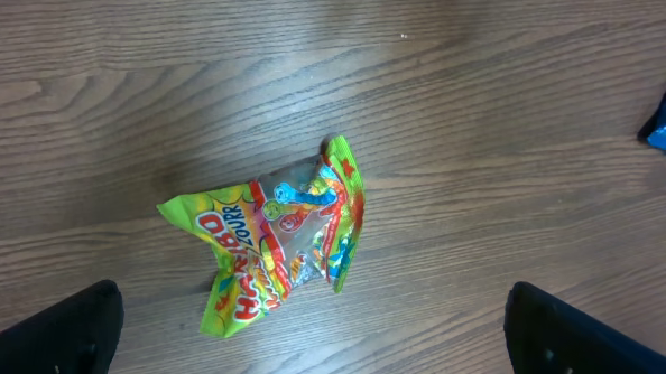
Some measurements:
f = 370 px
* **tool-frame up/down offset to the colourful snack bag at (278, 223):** 89 millimetres down
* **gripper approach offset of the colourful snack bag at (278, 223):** 170 millimetres
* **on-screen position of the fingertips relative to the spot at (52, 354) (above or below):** above
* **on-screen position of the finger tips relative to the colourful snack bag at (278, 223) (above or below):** below
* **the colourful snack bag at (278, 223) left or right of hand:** left
